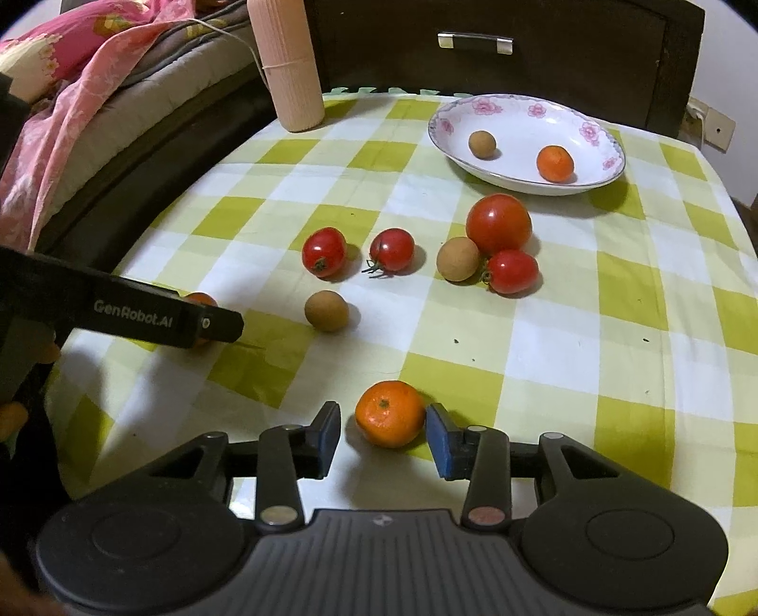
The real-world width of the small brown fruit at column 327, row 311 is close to 27 mm.
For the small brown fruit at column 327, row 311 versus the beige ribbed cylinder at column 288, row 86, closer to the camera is the small brown fruit.
